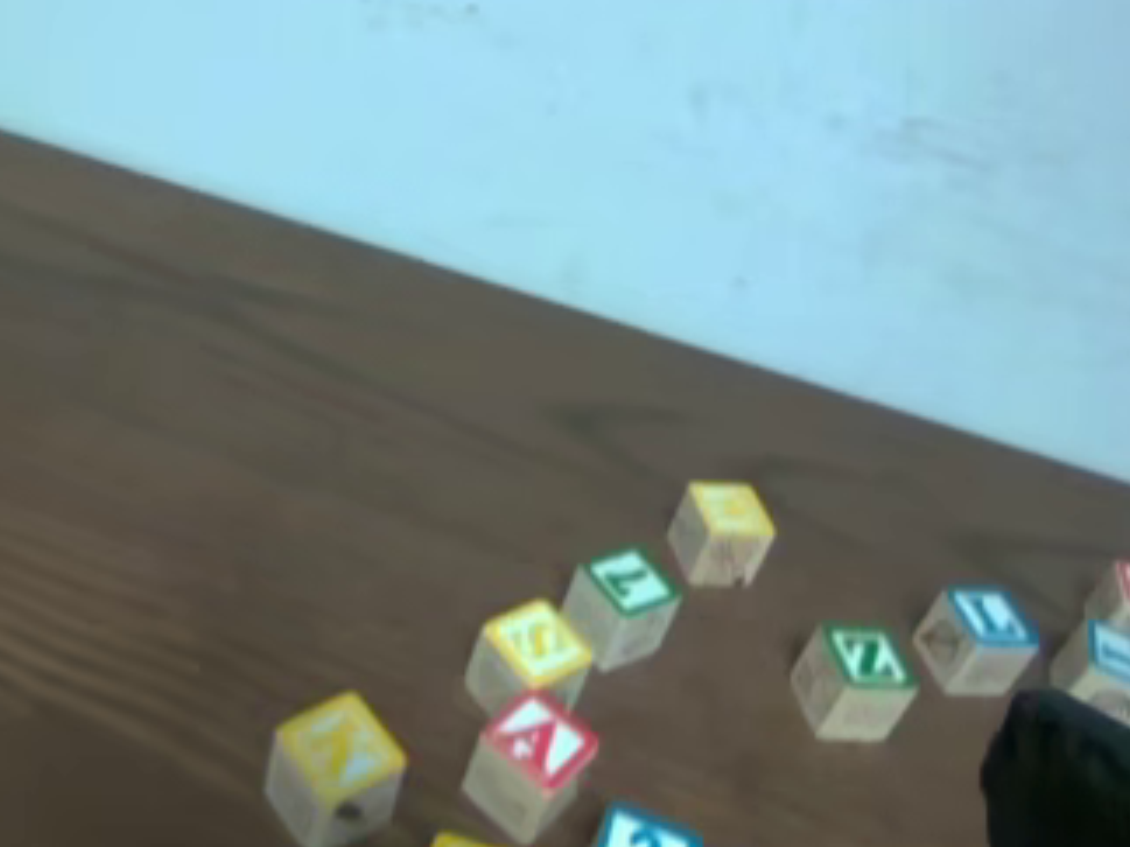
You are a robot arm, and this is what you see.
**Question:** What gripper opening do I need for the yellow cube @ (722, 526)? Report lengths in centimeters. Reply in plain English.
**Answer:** The estimated width of the yellow cube @ (722, 526) is 4.1 cm.

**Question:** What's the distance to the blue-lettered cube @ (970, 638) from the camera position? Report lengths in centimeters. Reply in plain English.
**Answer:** The camera's distance to the blue-lettered cube @ (970, 638) comes out to 44.2 cm.

